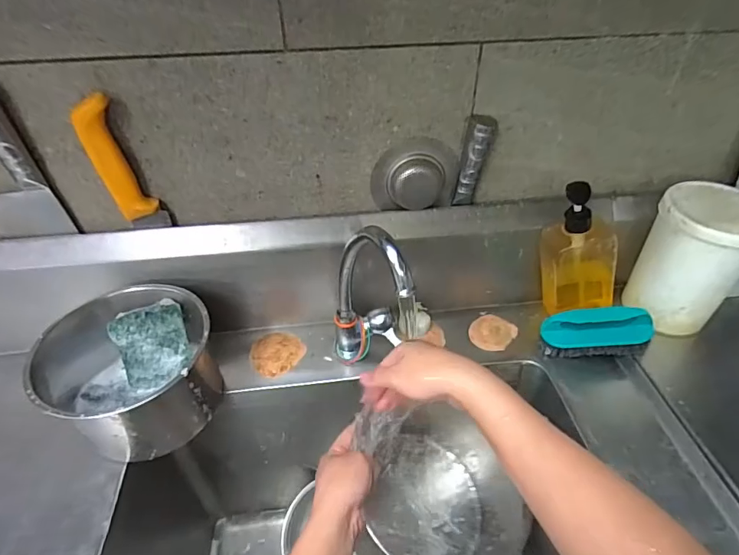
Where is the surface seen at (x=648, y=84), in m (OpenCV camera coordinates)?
(0.327, -0.226, 0.519)

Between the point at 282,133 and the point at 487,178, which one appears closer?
the point at 282,133

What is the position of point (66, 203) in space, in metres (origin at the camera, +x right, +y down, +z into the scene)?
(-0.348, -0.085, 0.517)

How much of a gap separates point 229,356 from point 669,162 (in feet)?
2.159

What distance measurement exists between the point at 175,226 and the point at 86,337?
0.566ft

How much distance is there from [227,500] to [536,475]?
0.596 meters

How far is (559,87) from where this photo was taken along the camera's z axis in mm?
505

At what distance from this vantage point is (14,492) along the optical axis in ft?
1.537

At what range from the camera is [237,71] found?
45.0 centimetres

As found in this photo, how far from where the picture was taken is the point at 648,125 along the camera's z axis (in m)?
0.555

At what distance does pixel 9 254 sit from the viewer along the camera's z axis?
0.552 meters

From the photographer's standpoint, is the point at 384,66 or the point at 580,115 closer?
the point at 384,66

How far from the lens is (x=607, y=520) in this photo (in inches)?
10.39

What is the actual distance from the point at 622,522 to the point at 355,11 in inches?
18.32

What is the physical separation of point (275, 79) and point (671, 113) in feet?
1.574

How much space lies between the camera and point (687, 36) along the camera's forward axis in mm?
487

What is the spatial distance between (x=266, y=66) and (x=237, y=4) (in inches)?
2.21

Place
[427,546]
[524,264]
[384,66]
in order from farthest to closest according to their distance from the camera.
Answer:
[524,264] → [427,546] → [384,66]

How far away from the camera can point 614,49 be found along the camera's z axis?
48.5 cm

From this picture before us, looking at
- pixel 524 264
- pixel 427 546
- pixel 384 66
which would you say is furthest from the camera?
pixel 524 264

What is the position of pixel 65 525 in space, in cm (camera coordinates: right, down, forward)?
(-29.9, 24.4, 44.0)

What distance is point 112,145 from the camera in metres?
0.466
